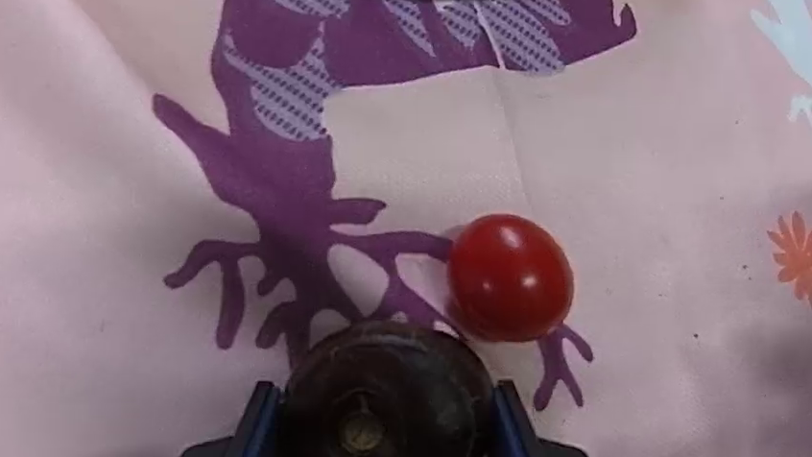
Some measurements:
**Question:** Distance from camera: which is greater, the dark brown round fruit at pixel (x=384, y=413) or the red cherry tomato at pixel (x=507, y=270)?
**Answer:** The red cherry tomato

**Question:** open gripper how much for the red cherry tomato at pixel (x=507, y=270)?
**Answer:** 2.9cm

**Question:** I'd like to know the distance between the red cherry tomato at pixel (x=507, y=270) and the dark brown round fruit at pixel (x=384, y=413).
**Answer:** 4.2cm

